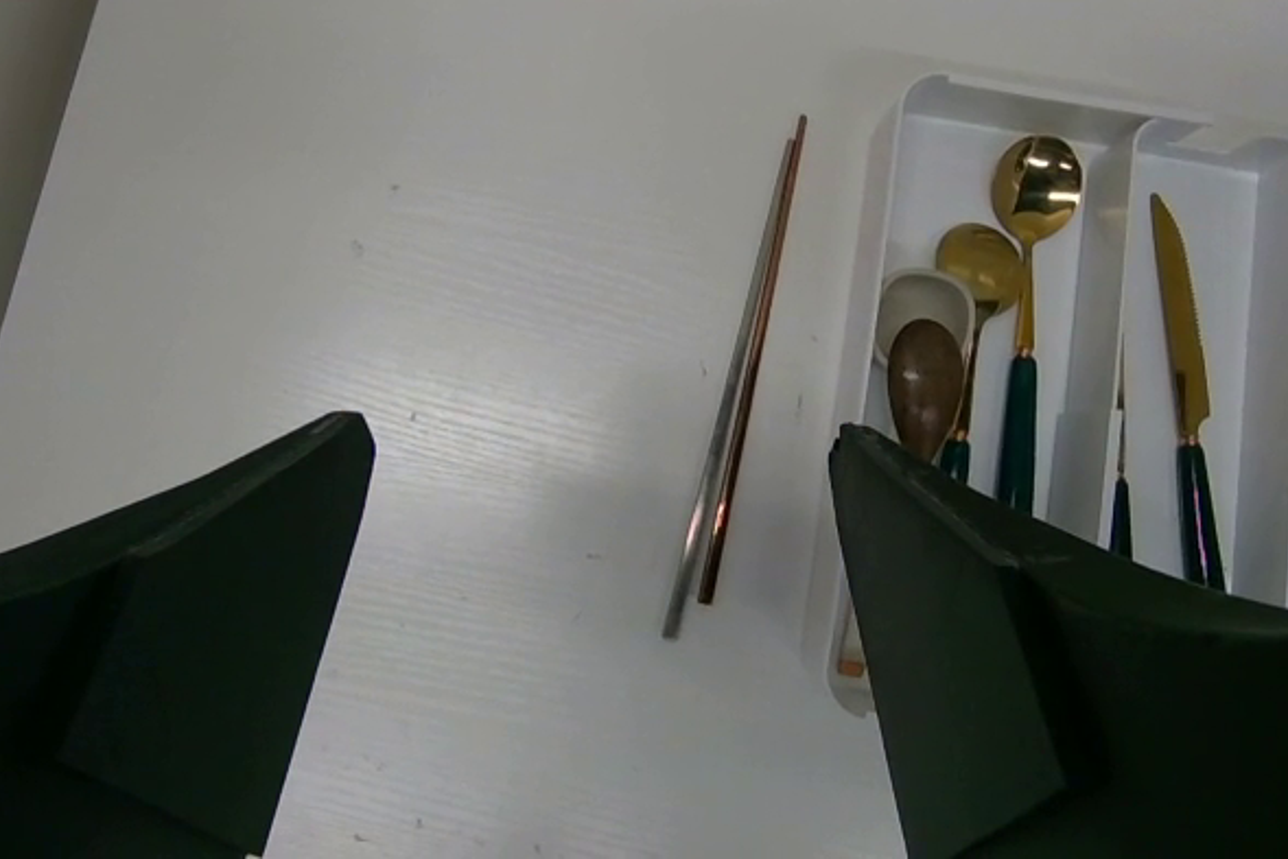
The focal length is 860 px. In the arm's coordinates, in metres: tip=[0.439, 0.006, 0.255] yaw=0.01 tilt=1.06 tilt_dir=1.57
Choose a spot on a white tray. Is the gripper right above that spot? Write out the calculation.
White tray: pixel (1238, 191)
Going straight down, the gripper lands at: (608, 476)
Error right in the image ≈ 0.292 m
Error up in the image ≈ 0.133 m
Image right, in the arm's axes = (cos(yaw), sin(yaw)) = (cos(0.01), sin(0.01)) = (1.000, 0.010)
Image up, in the arm's axes = (-sin(yaw), cos(yaw)) = (-0.010, 1.000)
Move = error right × image right + error up × image up = 0.292 × (1.000, 0.010) + 0.133 × (-0.010, 1.000) = (0.291, 0.136) m
New position = tip + move = (0.439, 0.006) + (0.291, 0.136) = (0.730, 0.142) m
Length of the move = √(0.291² + 0.136²) = 0.321 m
Lined up (within 0.02 m)? 0.321 ≥ 0.02, so no
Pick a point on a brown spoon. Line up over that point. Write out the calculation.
Brown spoon: pixel (923, 361)
Going straight down, the gripper lands at: (608, 476)
Error right in the image ≈ 0.130 m
Error up in the image ≈ 0.047 m
Image right, in the arm's axes = (cos(yaw), sin(yaw)) = (cos(0.01), sin(0.01)) = (1.000, 0.010)
Image up, in the arm's axes = (-sin(yaw), cos(yaw)) = (-0.010, 1.000)
Move = error right × image right + error up × image up = 0.130 × (1.000, 0.010) + 0.047 × (-0.010, 1.000) = (0.130, 0.048) m
New position = tip + move = (0.439, 0.006) + (0.130, 0.048) = (0.569, 0.054) m
Length of the move = √(0.130² + 0.048²) = 0.139 m
Already lined up (within 0.02 m)? 0.139 ≥ 0.02, so no
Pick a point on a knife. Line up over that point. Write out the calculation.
Knife: pixel (1171, 259)
Going straight down, the gripper lands at: (608, 476)
Error right in the image ≈ 0.256 m
Error up in the image ≈ 0.099 m
Image right, in the arm's axes = (cos(yaw), sin(yaw)) = (cos(0.01), sin(0.01)) = (1.000, 0.010)
Image up, in the arm's axes = (-sin(yaw), cos(yaw)) = (-0.010, 1.000)
Move = error right × image right + error up × image up = 0.256 × (1.000, 0.010) + 0.099 × (-0.010, 1.000) = (0.255, 0.102) m
New position = tip + move = (0.439, 0.006) + (0.255, 0.102) = (0.694, 0.108) m
Length of the move = √(0.255² + 0.102²) = 0.275 m
Already lined up (within 0.02 m)? 0.275 ≥ 0.02, so no
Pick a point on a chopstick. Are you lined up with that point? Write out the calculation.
Chopstick: pixel (720, 466)
Going straight down, the gripper lands at: (608, 476)
Error right in the image ≈ 0.049 m
Error up in the image ≈ 0.005 m
Image right, in the arm's axes = (cos(yaw), sin(yaw)) = (cos(0.01), sin(0.01)) = (1.000, 0.010)
Image up, in the arm's axes = (-sin(yaw), cos(yaw)) = (-0.010, 1.000)
Move = error right × image right + error up × image up = 0.049 × (1.000, 0.010) + 0.005 × (-0.010, 1.000) = (0.049, 0.005) m
New position = tip + move = (0.439, 0.006) + (0.049, 0.005) = (0.488, 0.011) m
Length of the move = √(0.049² + 0.005²) = 0.049 m
Lined up (within 0.02 m)? 0.049 ≥ 0.02, so no
